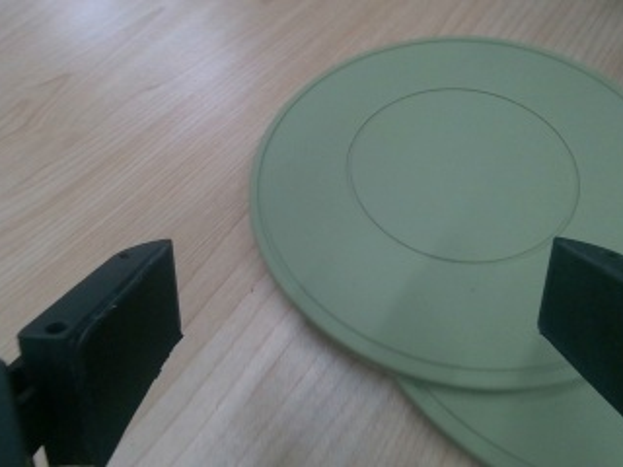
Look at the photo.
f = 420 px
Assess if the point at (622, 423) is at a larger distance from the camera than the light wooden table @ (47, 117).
nope
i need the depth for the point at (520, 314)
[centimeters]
It's roughly 13.2 cm from the lens.
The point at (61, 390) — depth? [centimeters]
The point at (61, 390) sits about 6.2 cm away.
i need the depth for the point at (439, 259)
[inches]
Maybe 5.7 in.
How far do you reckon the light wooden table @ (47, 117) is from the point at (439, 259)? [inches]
Just about 8.1 in.
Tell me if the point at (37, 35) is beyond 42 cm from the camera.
nope
